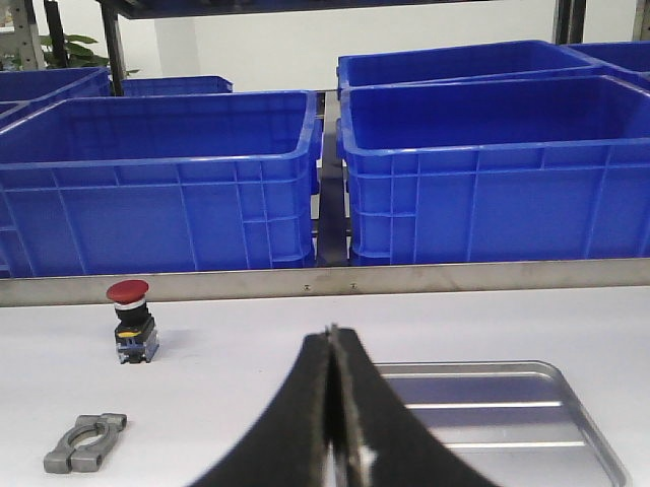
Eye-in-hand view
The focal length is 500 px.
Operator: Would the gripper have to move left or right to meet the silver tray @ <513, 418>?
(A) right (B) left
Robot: (A)
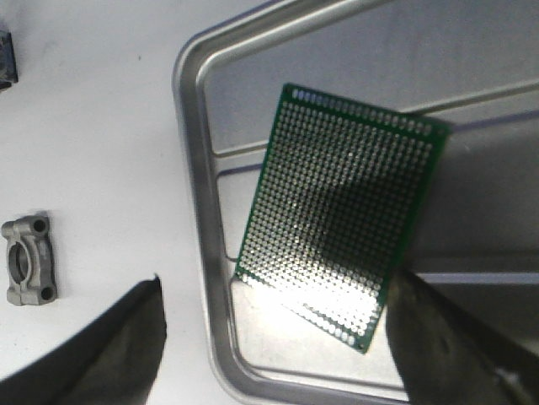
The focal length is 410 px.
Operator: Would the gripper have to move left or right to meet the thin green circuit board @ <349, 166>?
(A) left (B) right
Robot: (B)
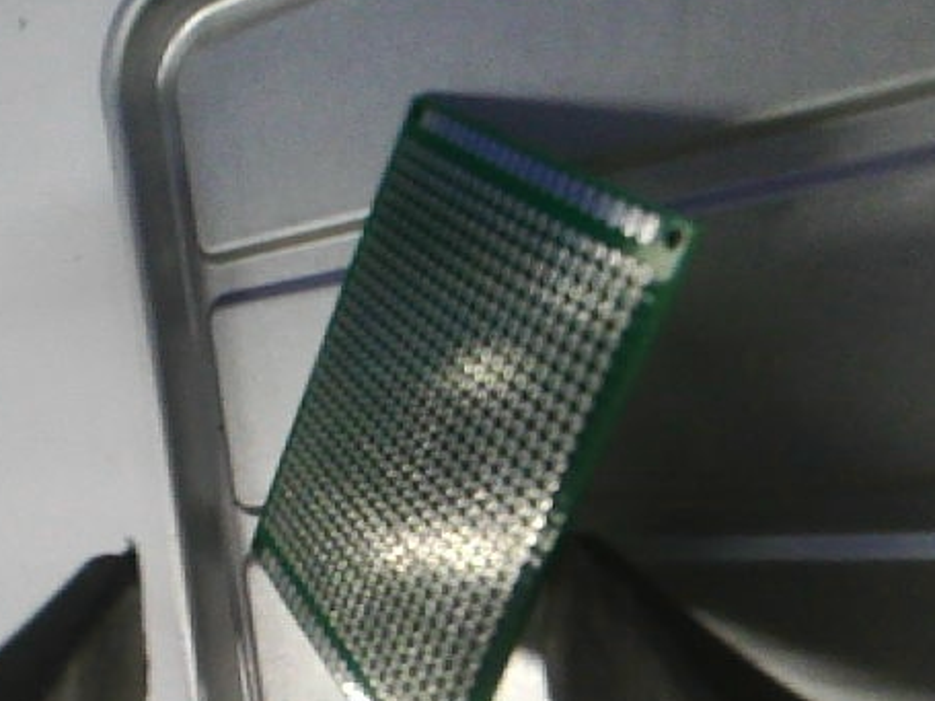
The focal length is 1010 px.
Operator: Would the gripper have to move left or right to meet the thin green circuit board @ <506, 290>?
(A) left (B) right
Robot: (B)
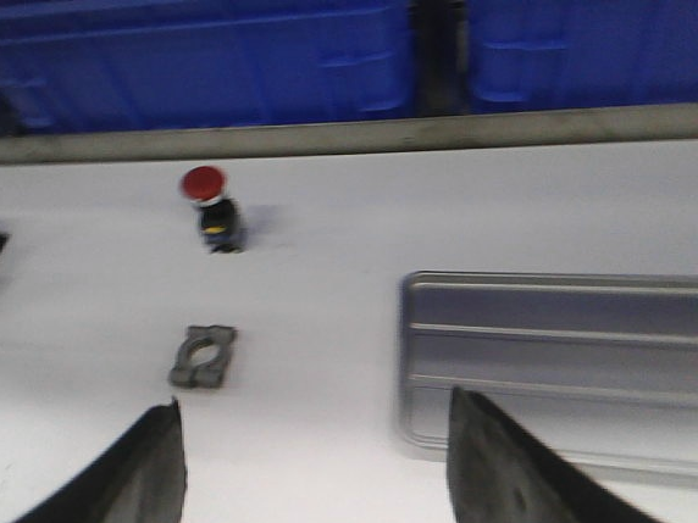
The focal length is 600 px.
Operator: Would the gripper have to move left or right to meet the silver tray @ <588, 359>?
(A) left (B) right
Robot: (B)
